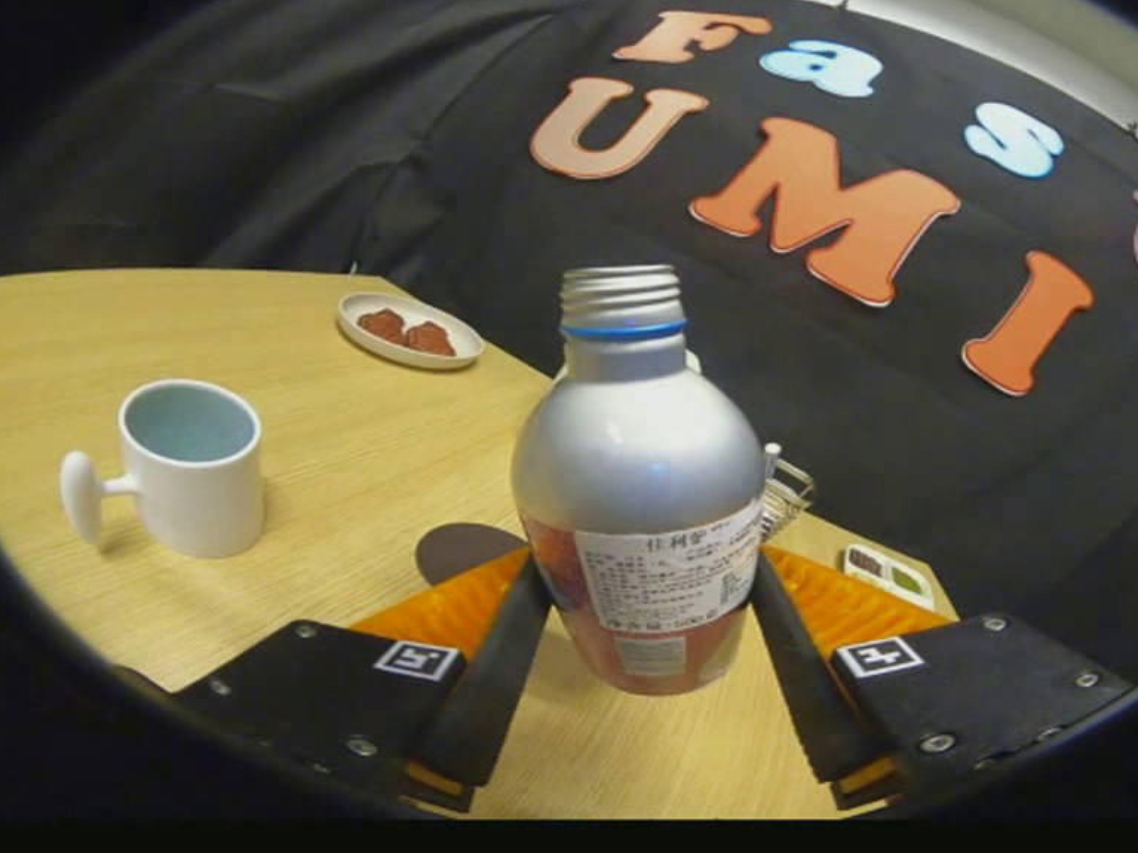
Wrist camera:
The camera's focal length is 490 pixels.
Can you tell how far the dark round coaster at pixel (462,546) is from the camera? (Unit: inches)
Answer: 12.4
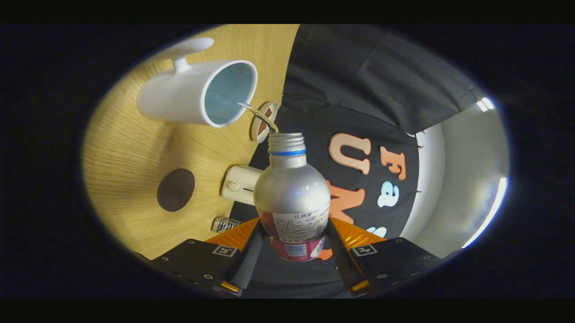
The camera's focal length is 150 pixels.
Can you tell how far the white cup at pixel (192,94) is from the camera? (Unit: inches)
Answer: 2.2
